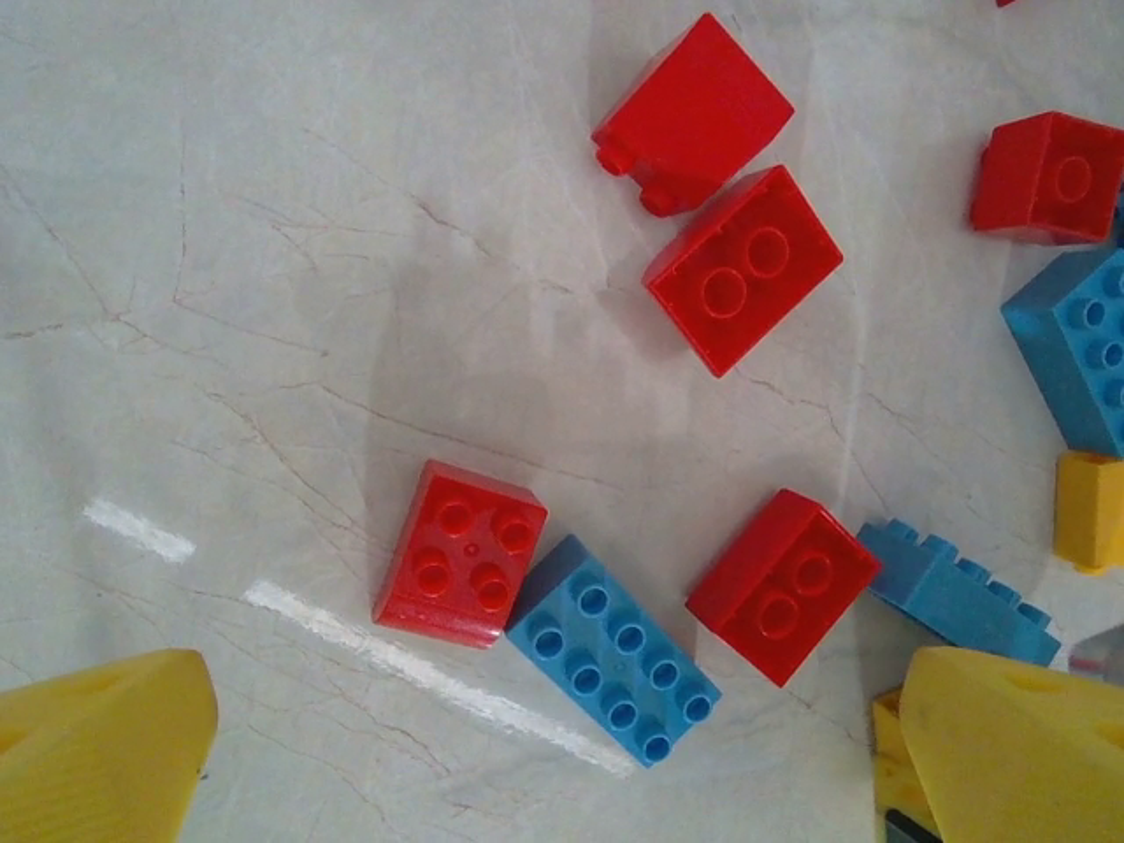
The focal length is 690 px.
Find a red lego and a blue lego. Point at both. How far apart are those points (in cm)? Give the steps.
Red lego: pixel (461, 554), depth ≈ 17.4 cm
Blue lego: pixel (615, 650), depth ≈ 19.1 cm
Offset in the image plane ≈ 5.1 cm
Depth offset = 19.1 − 17.4 = 1.7 cm
Straight-line distance = √(offset in the image plane² + depth offset²) = √(5.1² + 1.7²) = 5.4 cm
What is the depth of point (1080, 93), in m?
0.221
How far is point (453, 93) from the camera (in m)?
0.174
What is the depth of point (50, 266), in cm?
15.8
